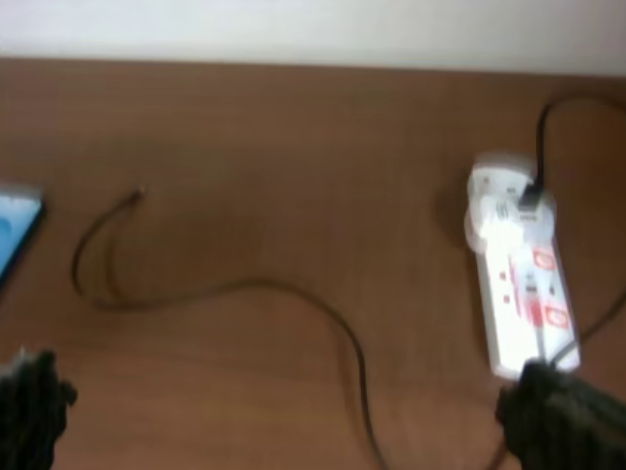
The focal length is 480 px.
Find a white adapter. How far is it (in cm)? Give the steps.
Pixel: (508, 233)
Endpoints: (479, 270), (557, 257)
Size in pixels = √((557 - 479)² + (270 - 257)²) = 79 px
Real size ≈ 7.3 cm
Depth = focal length · real size / size in pixels = 480 · 7.3 / 79 = 44.4 cm
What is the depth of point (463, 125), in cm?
56.0
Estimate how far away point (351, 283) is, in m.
0.440
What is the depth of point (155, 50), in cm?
63.8
